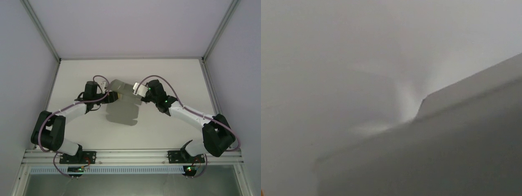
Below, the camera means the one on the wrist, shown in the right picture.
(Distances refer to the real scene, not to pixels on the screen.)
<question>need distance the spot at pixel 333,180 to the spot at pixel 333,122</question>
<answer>About 0.041 meters, straight-line.</answer>
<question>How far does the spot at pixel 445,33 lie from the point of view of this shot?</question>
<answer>Somewhere near 0.375 meters.</answer>
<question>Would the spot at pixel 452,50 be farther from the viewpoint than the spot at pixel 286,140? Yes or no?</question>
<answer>Yes.</answer>
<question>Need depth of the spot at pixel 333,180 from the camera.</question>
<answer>About 0.203 meters from the camera.</answer>
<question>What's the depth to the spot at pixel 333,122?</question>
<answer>0.225 meters, roughly.</answer>
